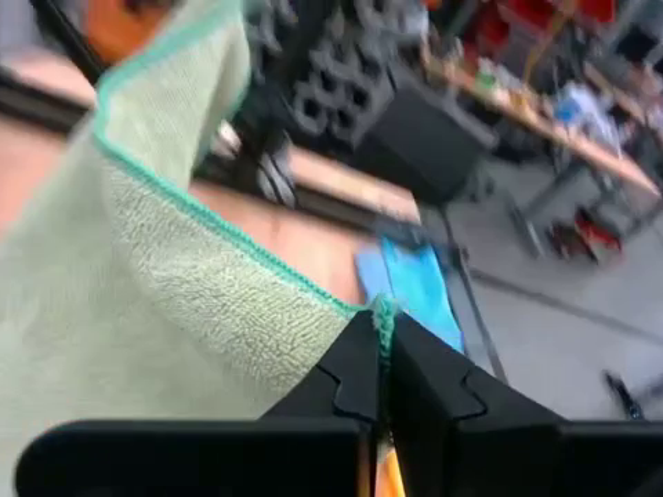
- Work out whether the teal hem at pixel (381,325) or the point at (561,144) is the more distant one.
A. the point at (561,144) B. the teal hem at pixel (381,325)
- A
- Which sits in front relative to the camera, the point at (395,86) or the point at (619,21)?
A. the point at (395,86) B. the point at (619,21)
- A
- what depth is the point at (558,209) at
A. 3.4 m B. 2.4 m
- A
